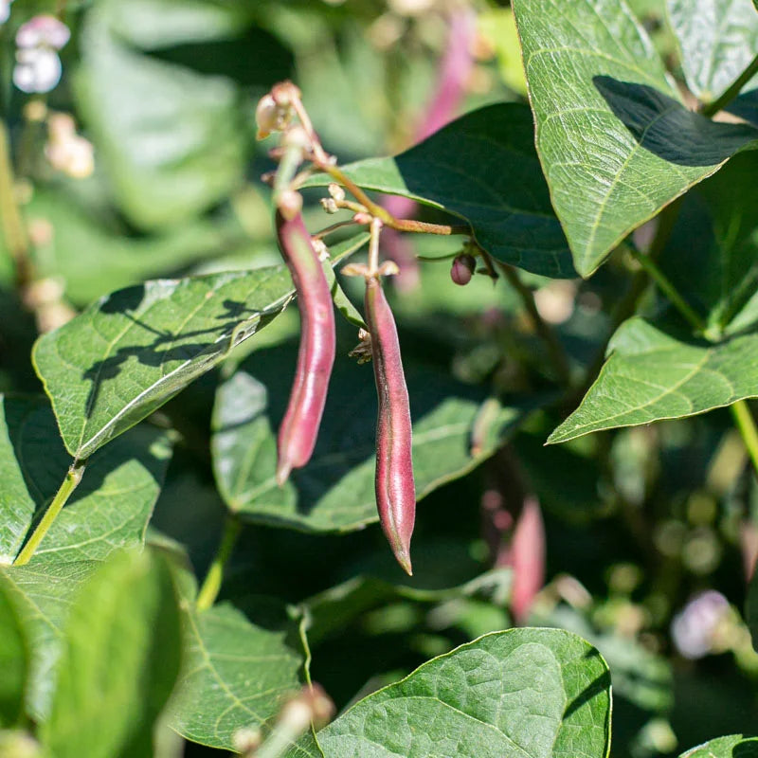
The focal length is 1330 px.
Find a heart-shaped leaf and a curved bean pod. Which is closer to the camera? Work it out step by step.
Heart-shaped leaf: pixel (152, 346), depth ≈ 48.4 cm
Curved bean pod: pixel (390, 427), depth ≈ 43.2 cm
Compare the depths: 43.2 < 48.4
Closer to the camera: curved bean pod
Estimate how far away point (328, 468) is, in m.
0.555
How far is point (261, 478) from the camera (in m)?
0.559
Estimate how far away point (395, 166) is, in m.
0.509
